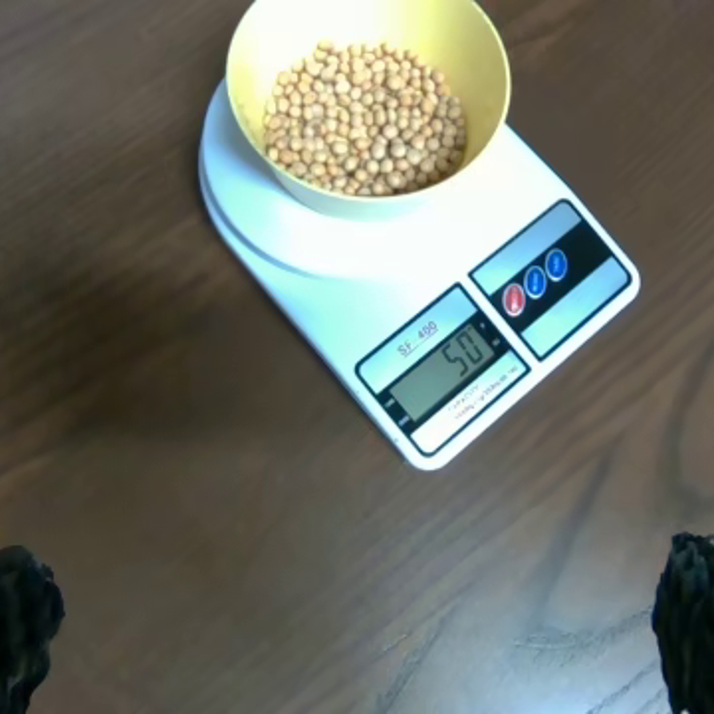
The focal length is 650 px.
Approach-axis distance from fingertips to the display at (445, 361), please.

Roughly 20.3 cm ahead of the tips.

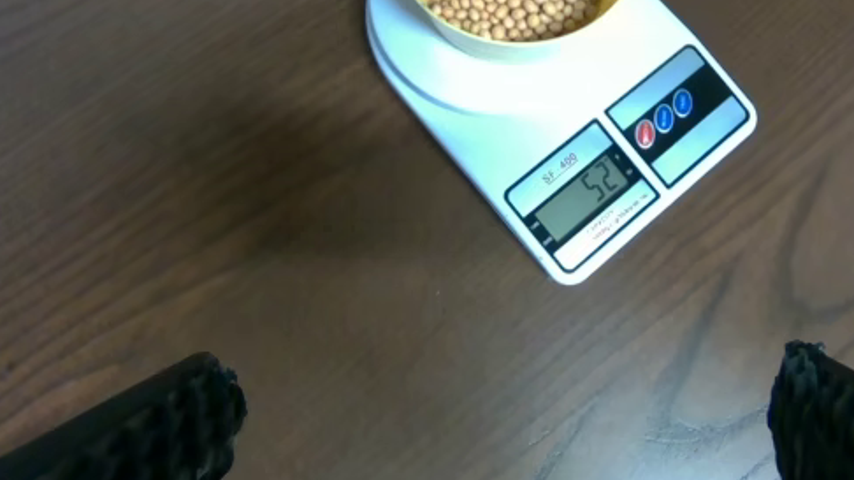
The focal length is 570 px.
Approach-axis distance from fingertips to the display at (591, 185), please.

Roughly 20.5 cm ahead of the tips.

